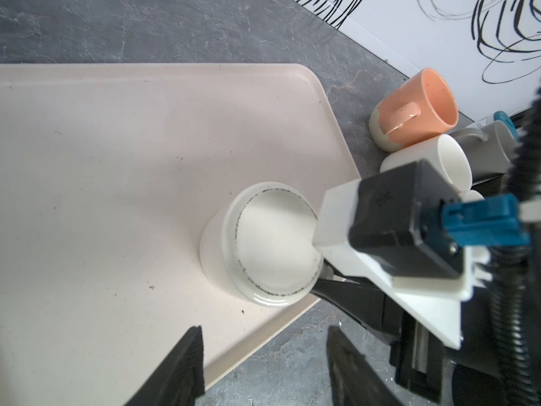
Question: When the orange mug is dragged toward the photo's centre, which side of it leads, left or right? Answer in JSON.
Answer: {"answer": "left"}

Question: Pushed sideways the short way to the frame's border, which border does the orange mug hit, left or right? Answer in JSON.
Answer: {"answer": "right"}

